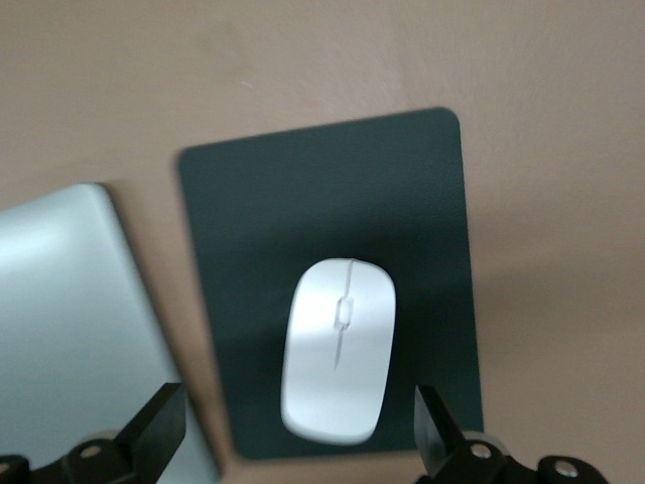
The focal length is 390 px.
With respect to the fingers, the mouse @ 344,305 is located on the right.
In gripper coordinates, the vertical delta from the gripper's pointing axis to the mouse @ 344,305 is 2.3cm up.
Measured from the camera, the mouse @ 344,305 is 22.4cm away.
